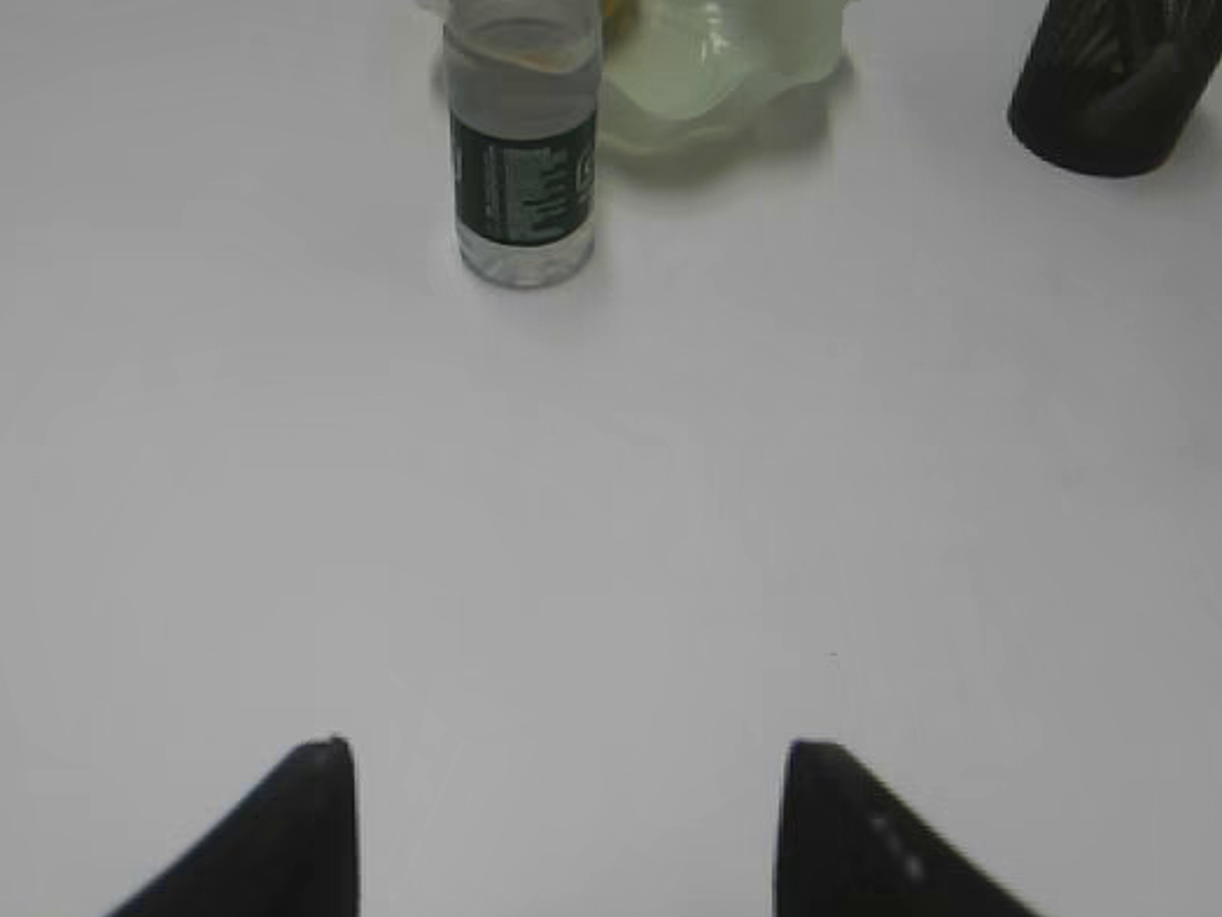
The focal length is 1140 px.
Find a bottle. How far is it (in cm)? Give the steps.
Position in the image: (521, 54)
Edge pixels: (453, 142), (593, 142)
Size in pixels = 593 − 453 = 140 px
Actual size ≈ 5.4 cm
Depth = focal length × actual size ÷ size in pixels = 1140 × 5.4 ÷ 140 = 44.0 cm
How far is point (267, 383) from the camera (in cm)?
45.7
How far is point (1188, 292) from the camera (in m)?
0.494
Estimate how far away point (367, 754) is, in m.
0.365
